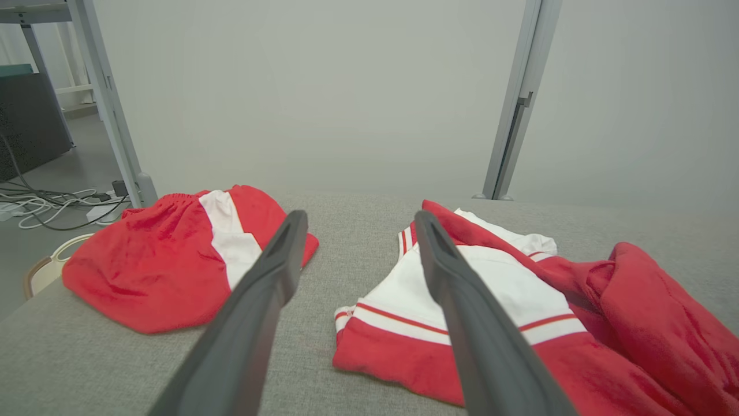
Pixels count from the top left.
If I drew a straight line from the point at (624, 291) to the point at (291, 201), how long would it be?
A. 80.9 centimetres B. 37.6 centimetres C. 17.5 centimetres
B
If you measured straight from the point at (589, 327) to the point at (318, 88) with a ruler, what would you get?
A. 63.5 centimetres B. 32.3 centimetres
A
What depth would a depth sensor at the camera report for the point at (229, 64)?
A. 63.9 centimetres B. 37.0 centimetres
A
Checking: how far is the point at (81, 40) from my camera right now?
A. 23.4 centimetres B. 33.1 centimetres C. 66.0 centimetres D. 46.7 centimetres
C
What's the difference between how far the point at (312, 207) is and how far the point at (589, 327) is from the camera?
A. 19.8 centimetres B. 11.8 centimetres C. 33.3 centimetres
A
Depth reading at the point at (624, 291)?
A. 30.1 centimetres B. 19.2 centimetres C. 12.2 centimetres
B
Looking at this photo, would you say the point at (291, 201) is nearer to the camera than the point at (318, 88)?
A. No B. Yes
B
